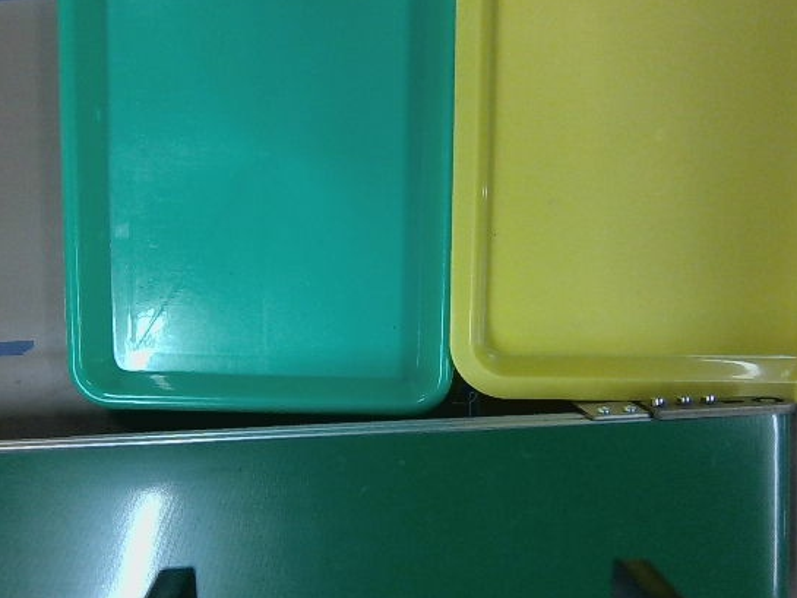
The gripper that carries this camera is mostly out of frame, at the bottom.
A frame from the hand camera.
Question: Tell me the along-axis distance from the gripper's tips to the green tray at pixel (256, 127).
Answer: 307mm

Question: Before grasping the green tray at pixel (256, 127), does the gripper need to go left?
Answer: Yep

Question: Tell the distance of the fingers tips to the yellow tray at pixel (633, 142).
Answer: 370mm

Question: Which direction along the image's vertical axis must the gripper shift to point at the green tray at pixel (256, 127)?
Answer: Up

